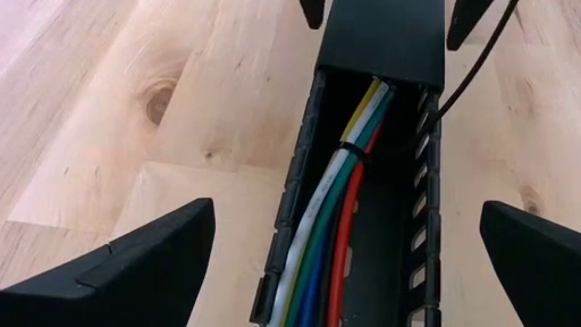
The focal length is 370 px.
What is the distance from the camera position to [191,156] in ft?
0.58

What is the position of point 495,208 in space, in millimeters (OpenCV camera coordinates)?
(56, 12, 97)

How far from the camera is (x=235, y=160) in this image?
17.5 centimetres

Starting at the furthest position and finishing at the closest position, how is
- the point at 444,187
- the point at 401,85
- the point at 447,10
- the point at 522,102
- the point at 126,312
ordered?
the point at 447,10, the point at 522,102, the point at 444,187, the point at 401,85, the point at 126,312

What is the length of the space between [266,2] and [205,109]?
0.09 m

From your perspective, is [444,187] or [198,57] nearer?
[444,187]

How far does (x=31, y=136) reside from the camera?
0.18m

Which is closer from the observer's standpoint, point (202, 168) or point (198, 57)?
point (202, 168)

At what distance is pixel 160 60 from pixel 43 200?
0.296ft

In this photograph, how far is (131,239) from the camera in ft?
0.27

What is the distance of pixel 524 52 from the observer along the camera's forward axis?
0.22 m

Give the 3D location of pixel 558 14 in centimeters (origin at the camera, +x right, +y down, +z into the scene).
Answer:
(18.7, -10.4, 23.7)

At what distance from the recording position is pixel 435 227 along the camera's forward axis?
0.12 m

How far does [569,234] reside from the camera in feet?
0.25

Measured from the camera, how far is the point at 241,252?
0.500 feet

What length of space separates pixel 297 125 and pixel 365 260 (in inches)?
2.92

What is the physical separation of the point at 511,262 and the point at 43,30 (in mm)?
255
